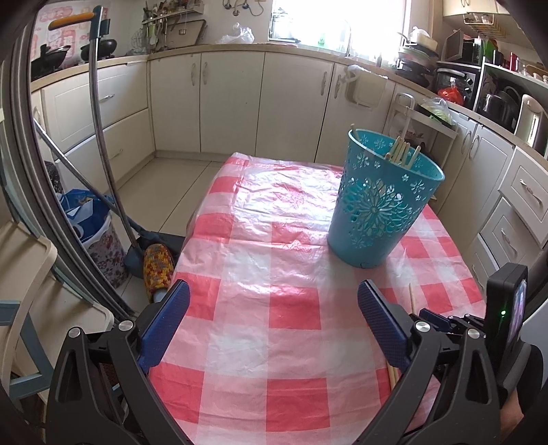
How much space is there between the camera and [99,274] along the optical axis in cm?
39.1

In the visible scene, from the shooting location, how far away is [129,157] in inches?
40.93

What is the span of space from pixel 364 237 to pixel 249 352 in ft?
0.60

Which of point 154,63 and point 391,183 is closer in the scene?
point 391,183

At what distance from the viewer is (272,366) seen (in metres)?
0.17

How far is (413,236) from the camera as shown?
338 millimetres

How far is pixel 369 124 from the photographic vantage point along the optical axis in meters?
1.04

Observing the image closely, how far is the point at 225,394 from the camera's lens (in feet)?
0.44

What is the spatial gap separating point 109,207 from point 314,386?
0.69 m

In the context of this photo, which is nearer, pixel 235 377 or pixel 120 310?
pixel 235 377

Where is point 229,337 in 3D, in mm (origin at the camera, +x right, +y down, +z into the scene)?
(-42, 112, 182)

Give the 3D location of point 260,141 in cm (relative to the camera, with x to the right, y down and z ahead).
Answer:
(-7.2, -49.2, 122.0)

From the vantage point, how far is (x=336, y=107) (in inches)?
39.94

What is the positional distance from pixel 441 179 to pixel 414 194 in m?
0.04

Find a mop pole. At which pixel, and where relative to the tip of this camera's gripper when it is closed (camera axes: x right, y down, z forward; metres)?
[103, 144], offset (-0.365, -0.204, 0.190)

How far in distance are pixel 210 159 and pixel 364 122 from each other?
99.9 cm

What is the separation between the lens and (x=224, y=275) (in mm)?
239

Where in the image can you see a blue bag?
(82, 212)

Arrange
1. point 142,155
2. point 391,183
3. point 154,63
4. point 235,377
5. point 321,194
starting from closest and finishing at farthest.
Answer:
point 235,377 → point 391,183 → point 321,194 → point 154,63 → point 142,155
